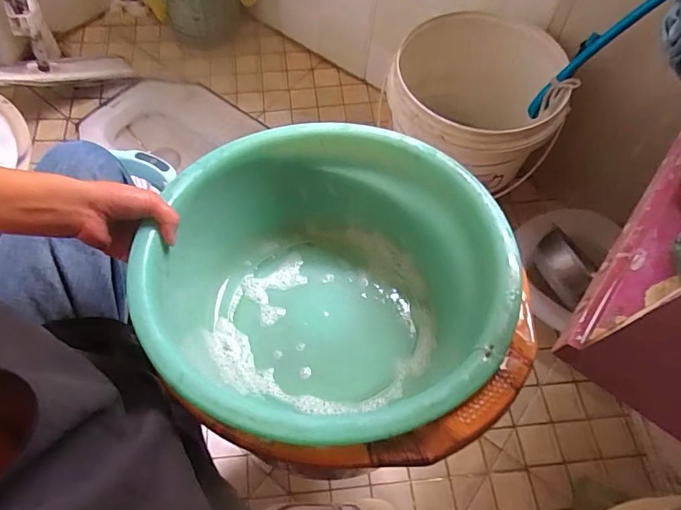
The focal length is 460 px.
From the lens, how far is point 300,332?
537mm

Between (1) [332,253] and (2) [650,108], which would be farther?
(2) [650,108]

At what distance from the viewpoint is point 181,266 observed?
1.622ft

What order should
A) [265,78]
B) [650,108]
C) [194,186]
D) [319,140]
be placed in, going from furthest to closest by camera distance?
[265,78]
[650,108]
[319,140]
[194,186]

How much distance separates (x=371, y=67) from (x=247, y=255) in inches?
35.64

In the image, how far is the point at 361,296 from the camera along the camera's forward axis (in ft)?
1.87

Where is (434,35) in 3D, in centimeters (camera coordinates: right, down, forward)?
(18.4, -43.3, 94.7)

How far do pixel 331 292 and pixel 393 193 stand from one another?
143 millimetres

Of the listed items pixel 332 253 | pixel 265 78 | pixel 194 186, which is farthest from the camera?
pixel 265 78

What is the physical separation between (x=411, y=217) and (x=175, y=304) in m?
0.30

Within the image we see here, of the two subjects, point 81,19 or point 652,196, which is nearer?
point 652,196

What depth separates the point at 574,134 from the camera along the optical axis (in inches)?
50.01

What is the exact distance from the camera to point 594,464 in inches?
33.29

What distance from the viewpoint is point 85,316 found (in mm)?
512

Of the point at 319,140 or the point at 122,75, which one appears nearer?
the point at 319,140

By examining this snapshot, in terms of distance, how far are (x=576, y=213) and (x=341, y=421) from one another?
86.8cm

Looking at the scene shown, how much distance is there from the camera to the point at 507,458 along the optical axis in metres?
0.84

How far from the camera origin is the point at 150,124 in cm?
127.1

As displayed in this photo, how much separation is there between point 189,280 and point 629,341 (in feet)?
1.61

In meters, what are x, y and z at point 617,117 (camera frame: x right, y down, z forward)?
(0.680, -0.338, 1.196)

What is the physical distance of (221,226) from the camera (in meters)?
0.57

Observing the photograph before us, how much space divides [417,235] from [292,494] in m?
0.51

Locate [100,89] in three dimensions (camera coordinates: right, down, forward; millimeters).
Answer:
(-636, -437, 1205)
